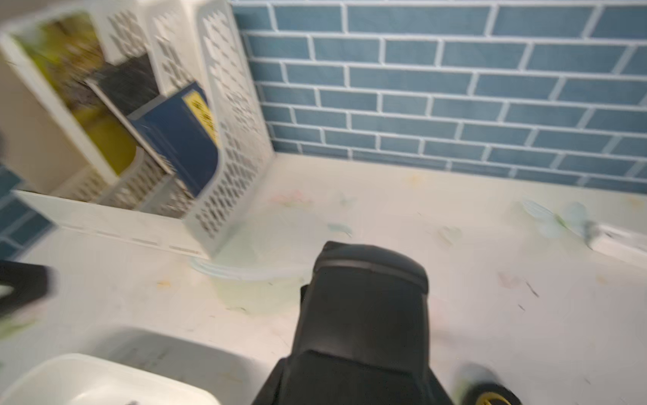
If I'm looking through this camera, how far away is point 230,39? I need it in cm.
Approximately 42.6 cm.
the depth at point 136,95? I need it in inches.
16.9 in or so.
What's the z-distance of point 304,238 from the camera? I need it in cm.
It's 44.6 cm away.
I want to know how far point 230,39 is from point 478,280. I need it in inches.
I'd say 20.1 in.
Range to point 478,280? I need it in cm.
About 35.8 cm from the camera.
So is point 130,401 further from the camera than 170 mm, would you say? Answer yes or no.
Yes
